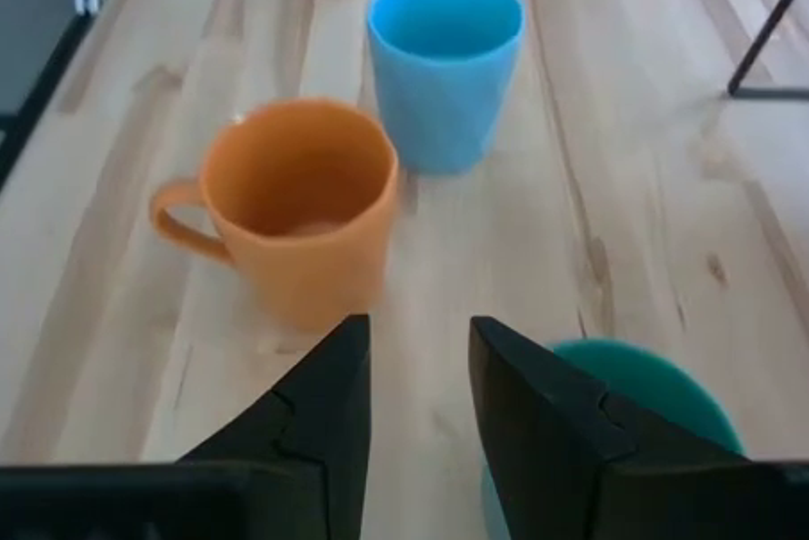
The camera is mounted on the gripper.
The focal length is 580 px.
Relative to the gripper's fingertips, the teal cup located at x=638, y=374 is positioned 7.8 cm to the right, 5.6 cm down and 7.4 cm forward.
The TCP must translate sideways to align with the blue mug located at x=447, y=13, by 3.0 cm to the right.
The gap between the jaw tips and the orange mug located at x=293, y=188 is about 20.8 cm.
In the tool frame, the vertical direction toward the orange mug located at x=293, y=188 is down.
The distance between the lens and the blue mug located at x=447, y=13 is 35.1 cm.
